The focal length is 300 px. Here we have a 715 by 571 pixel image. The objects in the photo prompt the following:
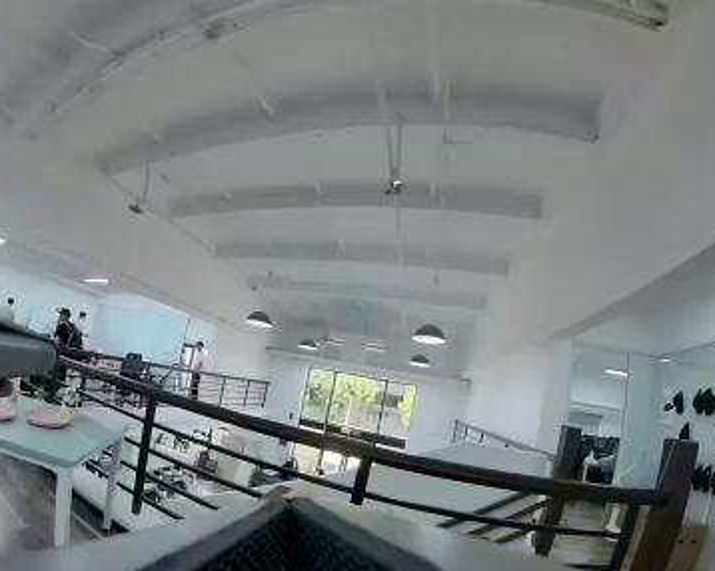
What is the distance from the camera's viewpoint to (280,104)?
2.668m

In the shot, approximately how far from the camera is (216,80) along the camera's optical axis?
2.353m

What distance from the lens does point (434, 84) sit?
7.578ft

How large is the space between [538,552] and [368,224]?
14.475ft

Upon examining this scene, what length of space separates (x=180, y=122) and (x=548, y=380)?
5091 millimetres

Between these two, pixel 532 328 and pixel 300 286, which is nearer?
pixel 532 328

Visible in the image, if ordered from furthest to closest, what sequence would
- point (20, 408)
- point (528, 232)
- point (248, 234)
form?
point (248, 234), point (528, 232), point (20, 408)

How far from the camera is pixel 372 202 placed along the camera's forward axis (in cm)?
393.9

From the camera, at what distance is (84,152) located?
297.6cm

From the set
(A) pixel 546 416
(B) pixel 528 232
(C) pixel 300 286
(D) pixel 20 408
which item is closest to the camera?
(D) pixel 20 408

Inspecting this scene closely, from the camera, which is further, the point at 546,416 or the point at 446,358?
the point at 446,358

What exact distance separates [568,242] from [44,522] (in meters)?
4.863

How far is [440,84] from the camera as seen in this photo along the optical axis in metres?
2.297

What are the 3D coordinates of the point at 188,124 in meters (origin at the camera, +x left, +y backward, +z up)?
(1.710, -2.825, 1.811)

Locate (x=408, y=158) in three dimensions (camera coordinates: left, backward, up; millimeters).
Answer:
(-572, -3306, 1379)

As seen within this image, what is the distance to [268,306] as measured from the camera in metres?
6.463

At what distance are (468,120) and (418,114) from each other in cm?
41.0

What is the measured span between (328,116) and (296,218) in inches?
86.92

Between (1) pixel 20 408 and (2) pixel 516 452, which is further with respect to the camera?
(2) pixel 516 452

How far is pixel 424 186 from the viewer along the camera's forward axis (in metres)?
3.728

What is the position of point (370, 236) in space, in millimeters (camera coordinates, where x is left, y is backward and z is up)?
(-217, -4992, 793)

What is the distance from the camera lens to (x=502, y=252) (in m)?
4.772

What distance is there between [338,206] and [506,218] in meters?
2.176
